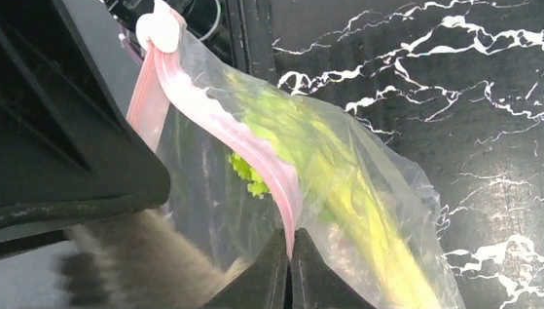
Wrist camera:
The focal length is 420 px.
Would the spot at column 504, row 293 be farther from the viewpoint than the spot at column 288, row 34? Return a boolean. false
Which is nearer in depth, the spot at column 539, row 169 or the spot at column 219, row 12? the spot at column 539, row 169
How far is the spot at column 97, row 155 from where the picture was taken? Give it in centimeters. around 11.7 cm
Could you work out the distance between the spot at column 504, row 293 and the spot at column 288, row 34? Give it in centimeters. around 33.4 cm
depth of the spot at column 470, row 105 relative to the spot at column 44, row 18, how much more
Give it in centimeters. around 28.3 cm
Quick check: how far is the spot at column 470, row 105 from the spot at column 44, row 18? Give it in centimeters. around 37.1 cm
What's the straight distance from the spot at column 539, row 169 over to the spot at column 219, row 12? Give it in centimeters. around 35.9 cm
